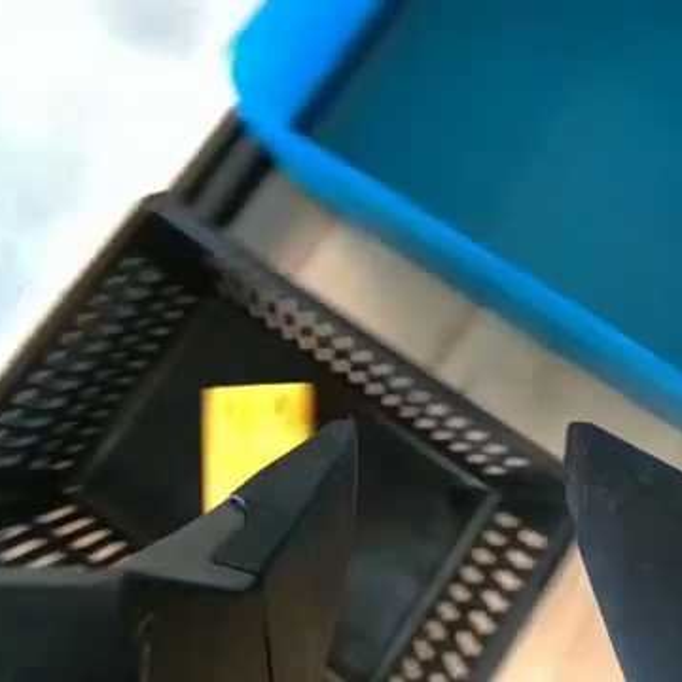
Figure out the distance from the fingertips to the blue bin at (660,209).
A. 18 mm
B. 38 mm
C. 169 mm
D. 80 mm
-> C
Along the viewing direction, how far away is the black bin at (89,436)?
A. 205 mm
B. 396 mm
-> A
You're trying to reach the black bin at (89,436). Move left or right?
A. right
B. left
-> B
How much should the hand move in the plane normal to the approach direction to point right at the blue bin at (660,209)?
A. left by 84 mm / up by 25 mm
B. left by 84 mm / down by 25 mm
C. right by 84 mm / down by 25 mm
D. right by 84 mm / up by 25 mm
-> D
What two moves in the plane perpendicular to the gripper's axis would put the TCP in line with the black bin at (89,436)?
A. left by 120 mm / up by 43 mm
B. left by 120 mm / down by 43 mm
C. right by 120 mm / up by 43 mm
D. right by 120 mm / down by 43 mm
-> B
